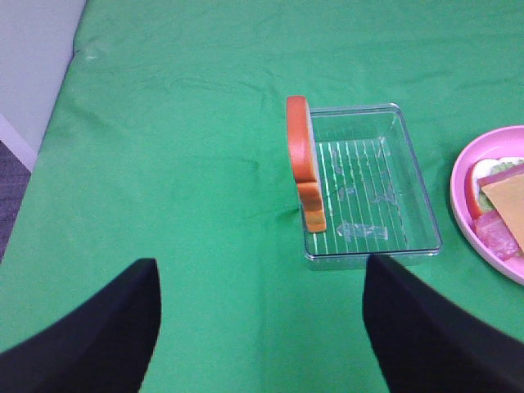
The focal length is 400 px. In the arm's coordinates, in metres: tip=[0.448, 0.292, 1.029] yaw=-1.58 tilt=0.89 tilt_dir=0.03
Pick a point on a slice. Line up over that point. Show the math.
Slice: at (300, 141)
Where the gripper would land: (265, 375)
Offset right in the image ≈ 0.033 m
Offset up in the image ≈ 0.179 m
Image right, in the arm's axes = (cos(yaw), sin(yaw)) = (cos(-1.58), sin(-1.58)) = (-0.009, -1.000)
Image up, in the arm's axes = (-sin(yaw), cos(yaw)) = (1.000, -0.009)
Move = offset right × image right + offset up × image up = 0.033 × (-0.009, -1.000) + 0.179 × (1.000, -0.009) = (0.179, -0.035) m
Goal = tip + move = (0.448, 0.292) + (0.179, -0.035) = (0.627, 0.257) m
Distance to move = √(0.179² + (-0.035)²) = 0.182 m
Lined up before moving (within 0.02 m)? 0.182 ≥ 0.02, so no
